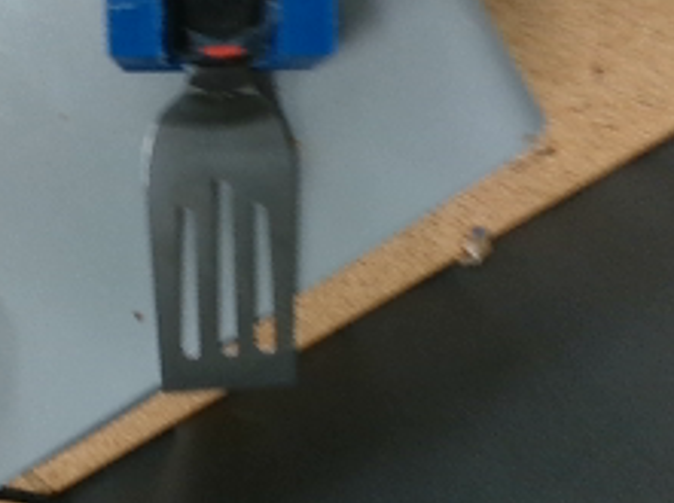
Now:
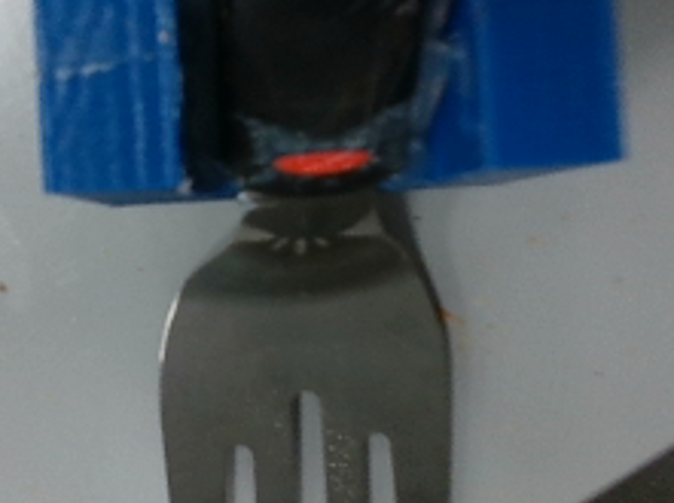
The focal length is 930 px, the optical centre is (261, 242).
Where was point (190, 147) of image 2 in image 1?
[163, 41]
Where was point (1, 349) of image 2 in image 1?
[62, 150]
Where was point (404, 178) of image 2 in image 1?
[260, 60]
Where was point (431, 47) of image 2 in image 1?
[265, 2]
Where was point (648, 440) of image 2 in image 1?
[401, 212]
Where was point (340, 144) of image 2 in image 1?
[230, 43]
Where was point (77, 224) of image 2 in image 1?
[103, 84]
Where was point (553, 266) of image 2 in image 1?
[350, 116]
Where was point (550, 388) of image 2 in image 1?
[349, 182]
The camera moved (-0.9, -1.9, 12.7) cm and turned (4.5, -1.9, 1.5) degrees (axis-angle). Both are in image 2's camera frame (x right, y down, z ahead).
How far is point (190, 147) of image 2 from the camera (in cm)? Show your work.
Same point in image 1: (163, 41)
Lens distortion: small
With the camera's turn undone = (163, 41) rotated by (-4.5, 1.9, -1.5) degrees = (191, 119)
Shift in y = 119 - 147 = -28 px
Pixels from centre = 119 - 242 = -123 px
Depth = (focal length * move down - pixels from centre * move ahead) / shift = (930 * (-1.9) - (-123) * 12.7) / (-28) = (-1767 - (-1562.1)) / (-28) = -204.9 / (-28) = 7.3 cm
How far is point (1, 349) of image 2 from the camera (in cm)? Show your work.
Same point in image 1: (62, 150)
Lens distortion: small
With the camera's turn undone = (62, 150) rotated by (-4.5, 1.9, -1.5) degrees = (93, 228)
Shift in y = 228 - 349 = -121 px
Pixels from centre = 228 - 242 = -14 px
Depth = (focal length * move down - pixels from centre * move ahead) / shift = (930 * (-1.9) - (-14) * 12.7) / (-121) = (-1767 - (-177.8)) / (-121) = -1589.2 / (-121) = 13.1 cm
